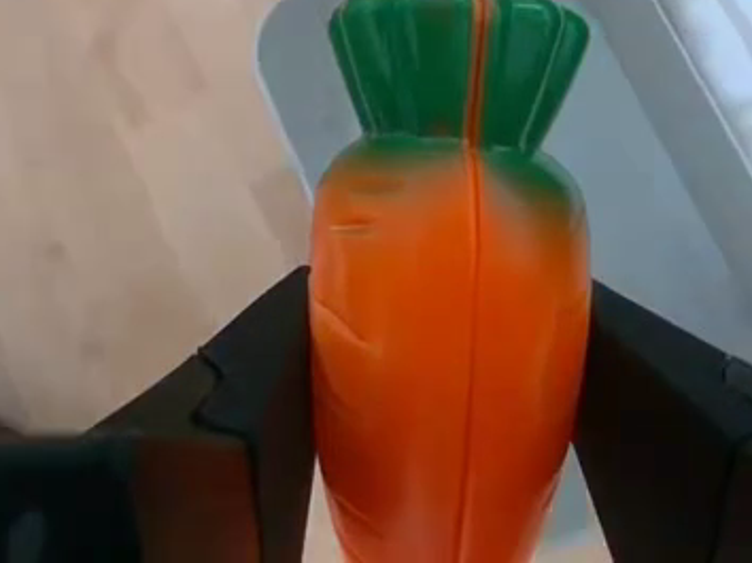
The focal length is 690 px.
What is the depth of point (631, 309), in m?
0.090
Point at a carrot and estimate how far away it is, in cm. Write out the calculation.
Pixel: (451, 243)
Edge pixels: (313, 267), (587, 267)
Size in pixels = 587 - 313 = 274 px
Actual size ≈ 3.4 cm
Distance = focal length · actual size / size in pixels = 690 · 3.4 / 274 = 8.6 cm
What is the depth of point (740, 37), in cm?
26.4
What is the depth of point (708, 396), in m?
0.067
